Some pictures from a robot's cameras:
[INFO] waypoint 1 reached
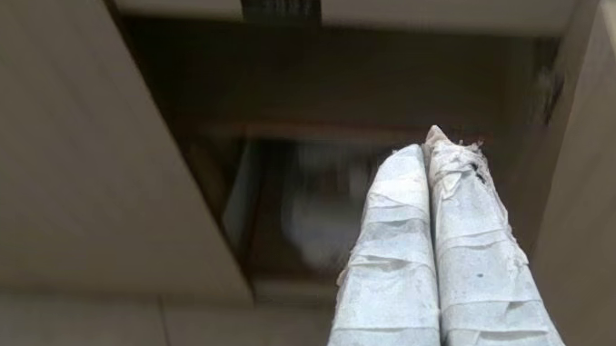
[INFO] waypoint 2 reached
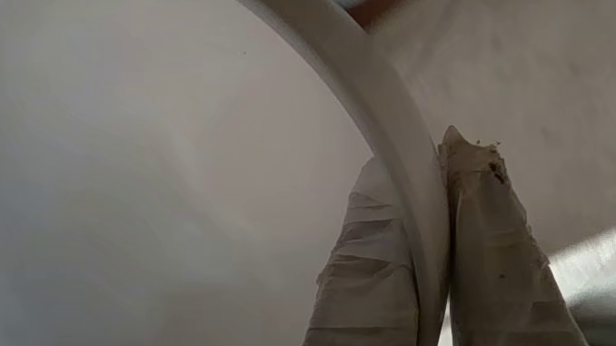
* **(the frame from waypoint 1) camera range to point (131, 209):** 85 centimetres
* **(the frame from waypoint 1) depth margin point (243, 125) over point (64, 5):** 34 centimetres
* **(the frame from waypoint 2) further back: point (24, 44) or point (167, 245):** point (167, 245)
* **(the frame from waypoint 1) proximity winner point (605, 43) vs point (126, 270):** point (605, 43)
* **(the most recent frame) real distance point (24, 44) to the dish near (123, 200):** 5 centimetres
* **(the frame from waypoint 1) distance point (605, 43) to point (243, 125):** 54 centimetres
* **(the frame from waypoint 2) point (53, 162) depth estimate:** 16 centimetres
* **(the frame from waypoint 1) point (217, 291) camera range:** 114 centimetres
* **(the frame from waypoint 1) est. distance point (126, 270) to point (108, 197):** 30 centimetres
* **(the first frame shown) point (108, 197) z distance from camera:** 83 centimetres
